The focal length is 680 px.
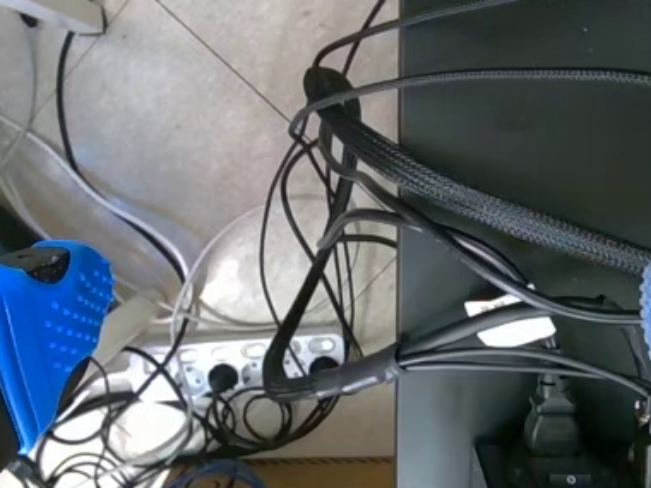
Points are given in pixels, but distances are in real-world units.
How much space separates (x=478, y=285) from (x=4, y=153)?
69.3 centimetres

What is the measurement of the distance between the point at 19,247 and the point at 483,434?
0.613 meters

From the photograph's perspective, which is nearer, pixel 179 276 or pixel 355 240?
pixel 355 240

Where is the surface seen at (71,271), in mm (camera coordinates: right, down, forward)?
(-39, 4, 102)

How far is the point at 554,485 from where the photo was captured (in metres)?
0.290

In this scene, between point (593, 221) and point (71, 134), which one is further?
point (71, 134)

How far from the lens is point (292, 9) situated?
779 mm

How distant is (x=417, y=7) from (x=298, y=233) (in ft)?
1.655

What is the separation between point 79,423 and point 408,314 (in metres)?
0.632

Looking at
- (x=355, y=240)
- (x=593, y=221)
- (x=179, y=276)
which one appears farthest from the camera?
(x=179, y=276)

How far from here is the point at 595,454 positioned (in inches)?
12.57

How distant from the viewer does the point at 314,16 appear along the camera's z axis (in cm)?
77.9

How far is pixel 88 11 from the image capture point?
75.4 centimetres

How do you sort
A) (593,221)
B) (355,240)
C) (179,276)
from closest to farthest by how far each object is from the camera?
(593,221) < (355,240) < (179,276)

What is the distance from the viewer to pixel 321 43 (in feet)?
2.573

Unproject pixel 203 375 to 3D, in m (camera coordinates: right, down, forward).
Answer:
(-0.149, 0.160, 0.820)

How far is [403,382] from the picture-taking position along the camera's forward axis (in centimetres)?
34.3

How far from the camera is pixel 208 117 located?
2.647ft

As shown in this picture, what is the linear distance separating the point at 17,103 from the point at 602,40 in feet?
2.355

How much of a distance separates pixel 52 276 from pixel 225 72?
0.734m

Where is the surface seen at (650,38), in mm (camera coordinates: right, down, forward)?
(150, -95, 308)

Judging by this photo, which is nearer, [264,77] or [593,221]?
[593,221]

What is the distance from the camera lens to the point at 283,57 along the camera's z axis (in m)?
0.790
